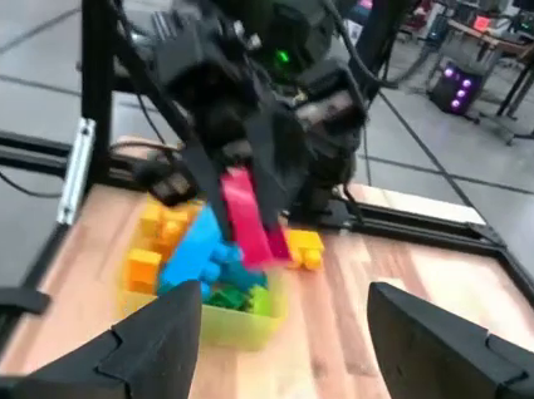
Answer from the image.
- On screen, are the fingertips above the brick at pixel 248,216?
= no
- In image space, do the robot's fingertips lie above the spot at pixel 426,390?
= yes
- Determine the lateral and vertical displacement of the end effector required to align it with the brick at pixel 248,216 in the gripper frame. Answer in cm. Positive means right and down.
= [-1.0, 2.5]
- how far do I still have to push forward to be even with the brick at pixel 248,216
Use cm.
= 13.9
